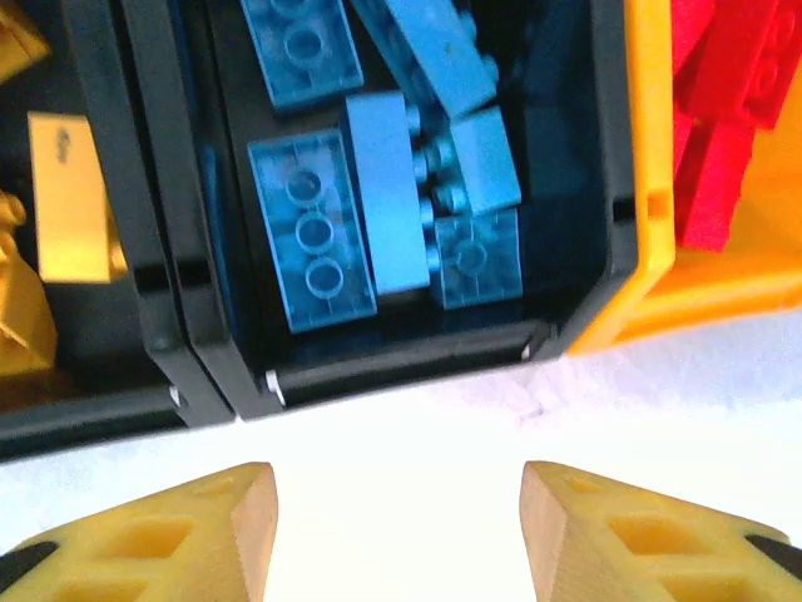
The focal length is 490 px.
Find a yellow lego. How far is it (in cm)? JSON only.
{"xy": [77, 231], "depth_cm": 14.7}
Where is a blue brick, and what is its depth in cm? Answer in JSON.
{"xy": [298, 172], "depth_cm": 16.4}
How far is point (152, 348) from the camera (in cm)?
11.6
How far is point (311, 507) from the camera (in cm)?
21.3
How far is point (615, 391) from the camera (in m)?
0.23
